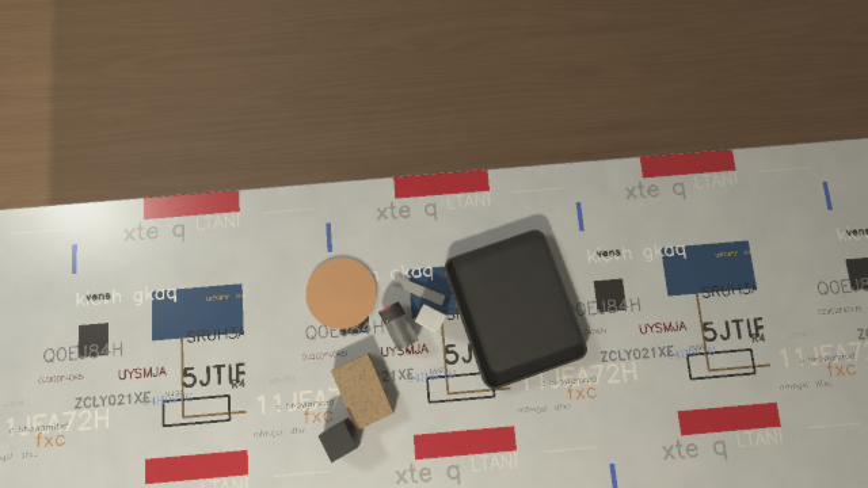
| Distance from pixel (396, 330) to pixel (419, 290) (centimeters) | 6.9 |
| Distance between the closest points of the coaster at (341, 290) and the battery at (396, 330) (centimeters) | 1.3 |
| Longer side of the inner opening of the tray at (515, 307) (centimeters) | 18.5 |
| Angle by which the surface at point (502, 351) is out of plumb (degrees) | 90 |
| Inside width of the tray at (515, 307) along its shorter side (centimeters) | 14.5 |
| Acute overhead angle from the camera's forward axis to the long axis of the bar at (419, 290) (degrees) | 69 |
